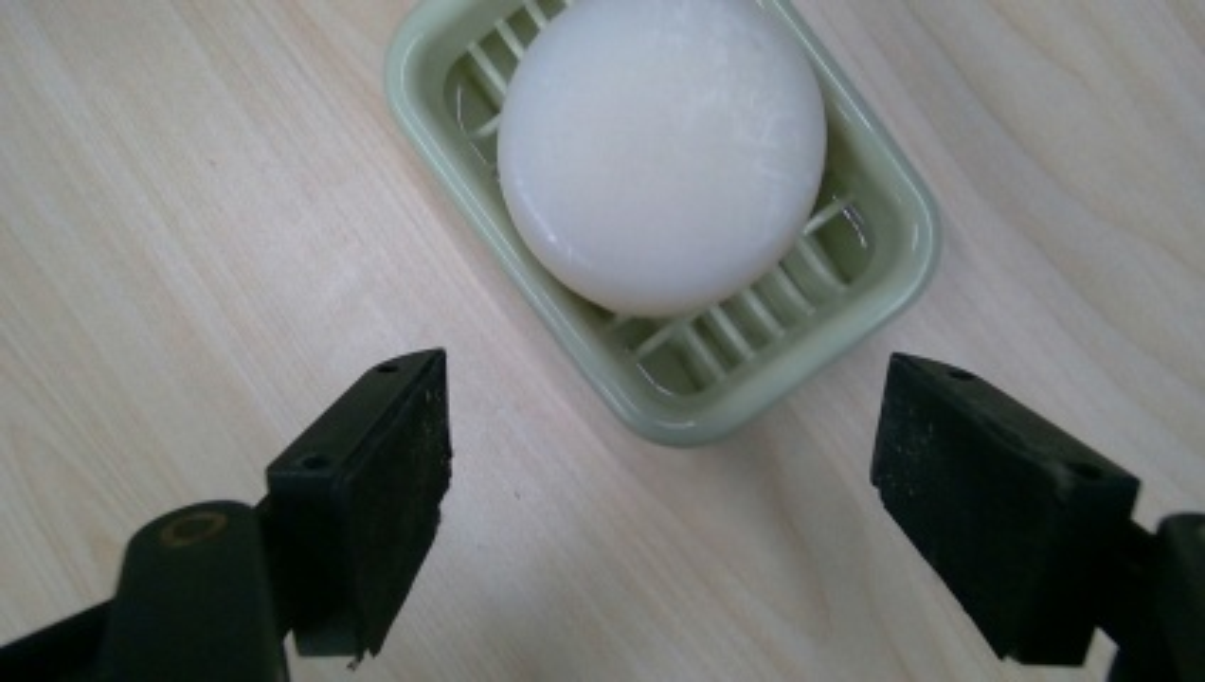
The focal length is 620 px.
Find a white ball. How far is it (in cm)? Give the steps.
Location: (663, 132)
Edge pixels: (498, 157), (822, 157)
Size in the image = 822 - 498 = 324 px
Physical size ≈ 6.3 cm
Distance = focal length · physical size / size in the image = 620 · 6.3 / 324 = 12.1 cm
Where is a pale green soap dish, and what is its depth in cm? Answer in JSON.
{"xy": [689, 373], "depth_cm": 15.7}
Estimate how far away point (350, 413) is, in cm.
7.7
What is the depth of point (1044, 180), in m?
0.159
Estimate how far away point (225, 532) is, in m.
0.062
